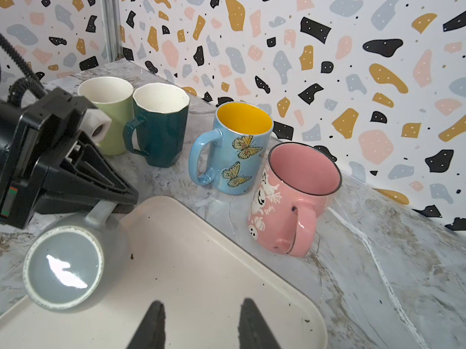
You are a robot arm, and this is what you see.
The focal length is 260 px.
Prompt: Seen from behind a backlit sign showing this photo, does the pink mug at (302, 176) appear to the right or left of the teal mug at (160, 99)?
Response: left

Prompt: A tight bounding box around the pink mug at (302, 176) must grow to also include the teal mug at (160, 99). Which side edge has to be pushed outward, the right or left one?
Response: left

